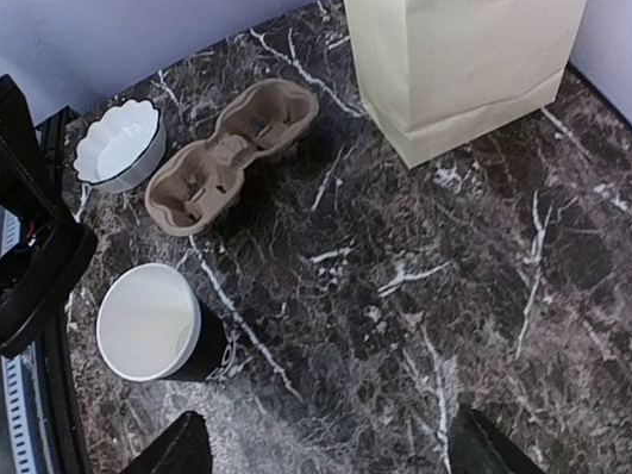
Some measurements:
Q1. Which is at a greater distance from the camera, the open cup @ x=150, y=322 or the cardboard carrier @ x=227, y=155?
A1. cardboard carrier

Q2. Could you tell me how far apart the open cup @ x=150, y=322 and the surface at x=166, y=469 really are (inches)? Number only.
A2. 9.0

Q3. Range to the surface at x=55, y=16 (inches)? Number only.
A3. 18.6

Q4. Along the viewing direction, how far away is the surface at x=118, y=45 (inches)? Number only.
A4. 22.1

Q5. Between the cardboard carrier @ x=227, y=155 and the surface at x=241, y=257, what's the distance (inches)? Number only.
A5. 4.2

